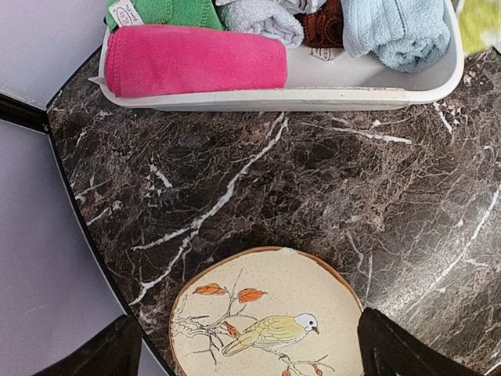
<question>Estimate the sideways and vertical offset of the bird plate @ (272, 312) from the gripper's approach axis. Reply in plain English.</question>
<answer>To line the gripper up with the bird plate @ (272, 312) in its own frame, it should move 2.4 centimetres right and 12.1 centimetres down.</answer>
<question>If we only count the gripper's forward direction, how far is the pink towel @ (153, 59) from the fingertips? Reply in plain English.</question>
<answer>The axial distance from the jaws to the pink towel is 14.6 centimetres.</answer>
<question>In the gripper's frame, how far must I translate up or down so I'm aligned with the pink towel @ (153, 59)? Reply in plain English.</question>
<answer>For the arm to point straight at the pink towel @ (153, 59), its up/down shift in the end effector's frame is 10.4 centimetres up.</answer>
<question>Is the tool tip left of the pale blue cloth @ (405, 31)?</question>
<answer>yes</answer>
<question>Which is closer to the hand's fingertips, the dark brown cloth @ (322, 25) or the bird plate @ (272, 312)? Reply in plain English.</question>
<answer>Among the dark brown cloth @ (322, 25) and the bird plate, the end effector's fingertips are closer to the bird plate.</answer>
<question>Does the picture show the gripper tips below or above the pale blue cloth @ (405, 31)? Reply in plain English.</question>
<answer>The gripper tips appear below the pale blue cloth @ (405, 31) in the picture.</answer>
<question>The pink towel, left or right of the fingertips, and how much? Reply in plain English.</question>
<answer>With respect to the gripper tips, the lateral displacement of the pink towel is 7.3 centimetres left.</answer>
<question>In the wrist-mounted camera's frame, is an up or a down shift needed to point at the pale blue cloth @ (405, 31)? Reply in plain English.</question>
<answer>Per the wrist feed, pointing the jaws at the pale blue cloth @ (405, 31) needs a move up.</answer>
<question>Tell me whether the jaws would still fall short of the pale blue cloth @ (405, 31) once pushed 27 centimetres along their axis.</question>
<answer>no</answer>
